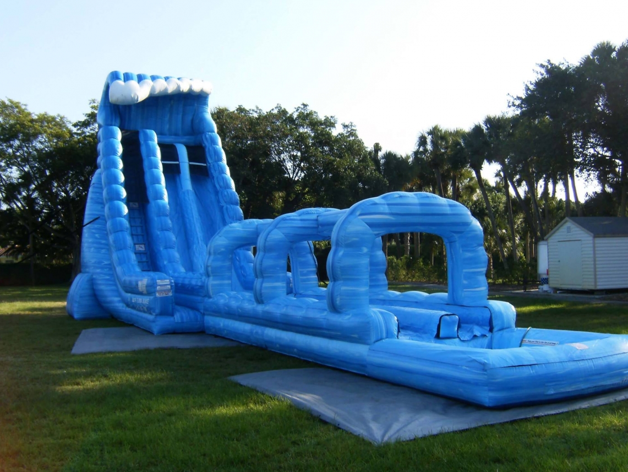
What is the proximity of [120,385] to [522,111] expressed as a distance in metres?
18.9

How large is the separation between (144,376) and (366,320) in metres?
2.56

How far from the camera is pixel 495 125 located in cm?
2554

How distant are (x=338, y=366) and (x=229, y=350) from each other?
232cm

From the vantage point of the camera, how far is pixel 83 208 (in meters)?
29.1

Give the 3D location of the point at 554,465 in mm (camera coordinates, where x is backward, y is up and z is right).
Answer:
(-3556, -1380, 1446)

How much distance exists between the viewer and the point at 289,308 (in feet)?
26.4

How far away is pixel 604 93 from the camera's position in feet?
62.5

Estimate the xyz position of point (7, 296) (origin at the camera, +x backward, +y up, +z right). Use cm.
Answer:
(-2181, -222, -1125)

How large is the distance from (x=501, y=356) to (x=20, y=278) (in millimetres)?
32766

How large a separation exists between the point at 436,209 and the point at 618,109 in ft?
46.6

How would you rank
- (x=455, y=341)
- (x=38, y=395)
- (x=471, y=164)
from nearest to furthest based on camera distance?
(x=38, y=395) < (x=455, y=341) < (x=471, y=164)

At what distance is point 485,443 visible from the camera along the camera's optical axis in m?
4.04

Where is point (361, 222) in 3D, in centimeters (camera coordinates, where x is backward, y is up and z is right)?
(-695, 16, 56)

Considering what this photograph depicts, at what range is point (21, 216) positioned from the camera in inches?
1139

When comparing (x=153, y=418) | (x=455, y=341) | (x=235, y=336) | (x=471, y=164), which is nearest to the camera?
(x=153, y=418)

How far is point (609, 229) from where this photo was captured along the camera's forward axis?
17874 mm

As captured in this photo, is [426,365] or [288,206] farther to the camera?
[288,206]

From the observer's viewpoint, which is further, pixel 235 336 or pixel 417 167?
pixel 417 167

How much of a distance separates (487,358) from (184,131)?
37.1 feet

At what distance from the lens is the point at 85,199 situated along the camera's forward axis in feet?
94.1

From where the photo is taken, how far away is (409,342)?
614 centimetres
